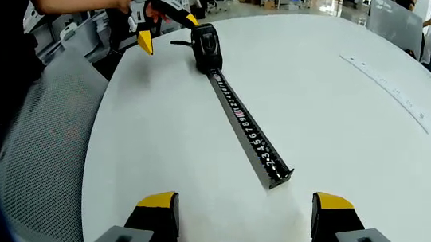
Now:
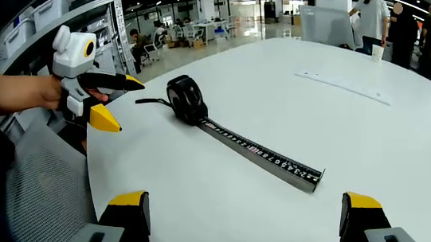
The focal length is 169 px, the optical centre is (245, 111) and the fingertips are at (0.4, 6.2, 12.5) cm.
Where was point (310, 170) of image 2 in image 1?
[279, 162]
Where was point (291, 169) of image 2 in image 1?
[262, 150]
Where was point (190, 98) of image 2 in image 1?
[204, 45]
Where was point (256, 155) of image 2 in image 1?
[237, 121]
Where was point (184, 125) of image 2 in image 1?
[196, 71]
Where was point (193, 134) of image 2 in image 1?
[200, 81]
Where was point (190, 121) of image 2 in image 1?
[202, 68]
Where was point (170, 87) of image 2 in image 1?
[192, 32]
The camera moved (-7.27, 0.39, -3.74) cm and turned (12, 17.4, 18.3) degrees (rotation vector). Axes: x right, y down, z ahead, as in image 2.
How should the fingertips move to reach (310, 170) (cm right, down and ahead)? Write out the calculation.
Match in image 1: (279, 162)
Lens distortion: too large to triangulate
Depth: about 18.9 cm
Right of the camera: about 8.0 cm
Down from the camera: about 7.4 cm
Offset = (right, down, depth) - fingertips = (8.0, 7.4, 18.9) - (0.4, 6.2, 12.5) = (7.6, 1.2, 6.4) cm
Would closing now pinch that exact spot? no
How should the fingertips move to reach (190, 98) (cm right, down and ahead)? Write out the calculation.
Match in image 1: (204, 45)
Lens distortion: small
With the camera's turn undone = (204, 45) rotated by (-12, -17.4, -18.3) degrees = (132, 102)
Parallax in x = 132 - 190 = -58 px
Pixels from centre = 132 - 245 = -113 px
Depth = (focal length * move right - pixels from centre * move ahead) / parallax = (169 * (-7.27) - (-113) * (-3.74)) / (-58) = (-1228.63 - 422.62) / (-58) = -1651.25 / (-58) = 28.5 cm
Right of the camera: about -9.8 cm
Down from the camera: about -2.3 cm
Offset = (right, down, depth) - fingertips = (-9.8, -2.3, 28.5) - (0.4, 6.2, 12.5) = (-10.2, -8.5, 16.0) cm
Would closing now pinch that exact spot? no
